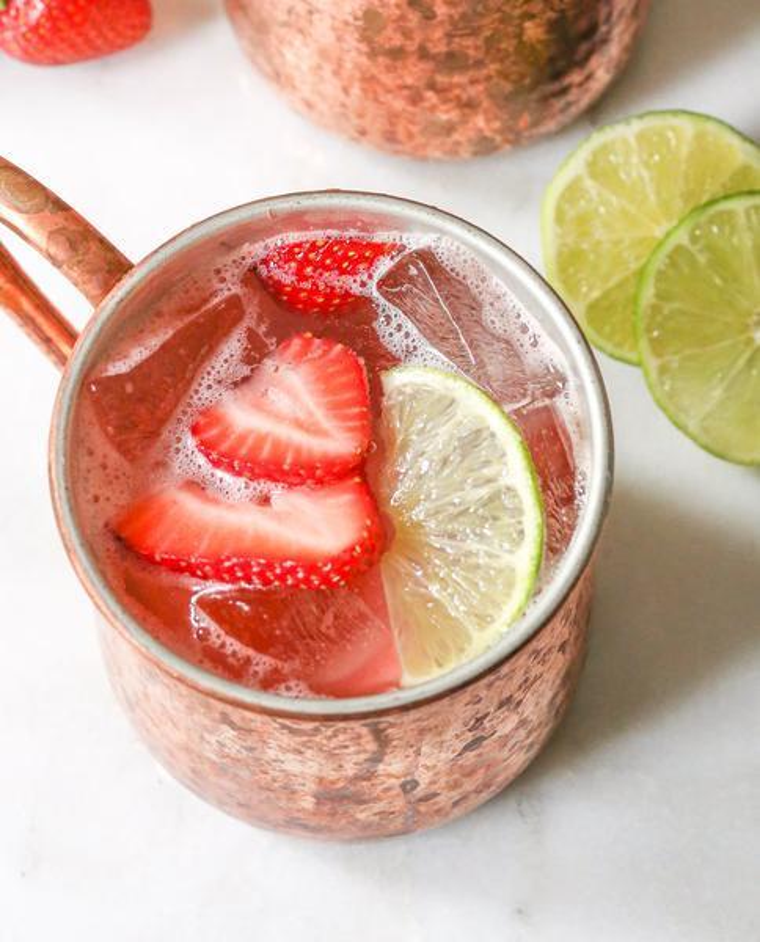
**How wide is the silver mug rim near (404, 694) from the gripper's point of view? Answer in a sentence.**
To grasp the silver mug rim near (404, 694), the gripper must open about 3.4 in.

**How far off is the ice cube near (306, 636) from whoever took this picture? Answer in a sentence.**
The distance from the camera to the ice cube near (306, 636) is 15.0 in.

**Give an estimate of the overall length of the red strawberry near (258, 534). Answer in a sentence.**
The span of the red strawberry near (258, 534) along its longest direction is 1.7 in.

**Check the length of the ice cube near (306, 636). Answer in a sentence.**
The estimate for the length of the ice cube near (306, 636) is 1.3 in.

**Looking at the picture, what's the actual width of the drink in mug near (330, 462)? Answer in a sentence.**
The drink in mug near (330, 462) measures 3.2 in across.

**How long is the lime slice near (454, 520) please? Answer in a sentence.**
The physical length of the lime slice near (454, 520) comes to roughly 1.8 in.

